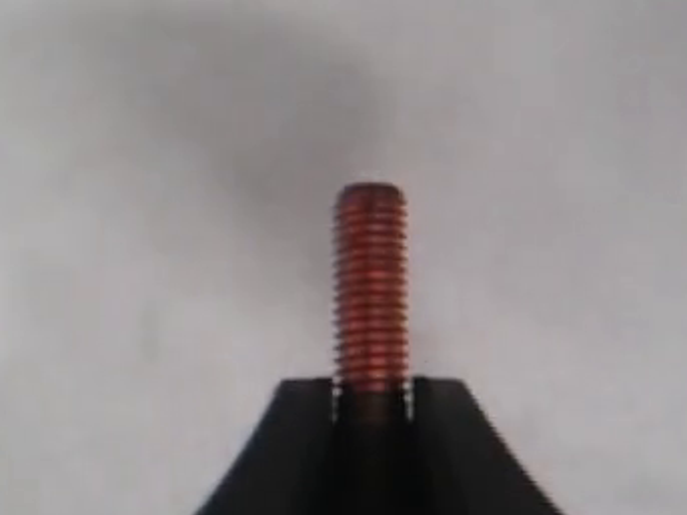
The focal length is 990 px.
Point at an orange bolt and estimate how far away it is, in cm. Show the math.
Location: (371, 287)
Endpoints: (371, 183), (371, 389)
Apparent size = 389 - 183 = 206 px
Real size ≈ 2.3 cm
Distance = focal length × real size / apparent size = 990 × 2.3 / 206 = 11.1 cm
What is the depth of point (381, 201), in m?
0.111
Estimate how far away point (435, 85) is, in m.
0.150
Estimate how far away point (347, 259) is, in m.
0.110
